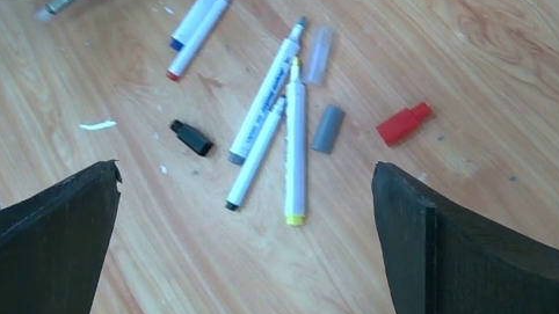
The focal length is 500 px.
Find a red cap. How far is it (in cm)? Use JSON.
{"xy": [404, 123], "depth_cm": 30.2}
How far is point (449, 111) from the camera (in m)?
0.306
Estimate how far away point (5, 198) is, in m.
0.406
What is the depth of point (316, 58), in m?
0.335
